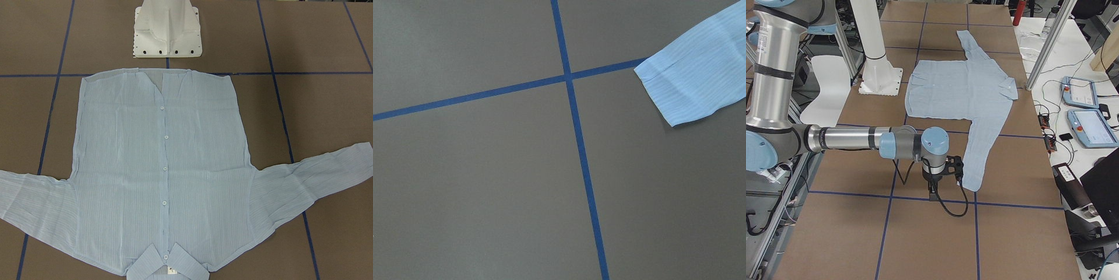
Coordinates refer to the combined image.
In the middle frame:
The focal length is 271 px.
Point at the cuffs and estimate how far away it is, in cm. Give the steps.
Location: (697, 81)
Edges: (687, 31), (729, 104)
Apparent size = √((729 − 687)² + (104 − 31)²) = 84 px
Actual size ≈ 11.8 cm
Distance = focal length × actual size ÷ apparent size = 271 × 11.8 ÷ 84 = 38.1 cm
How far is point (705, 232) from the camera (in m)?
0.37
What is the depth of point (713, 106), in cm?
37.2
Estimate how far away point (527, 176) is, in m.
0.39
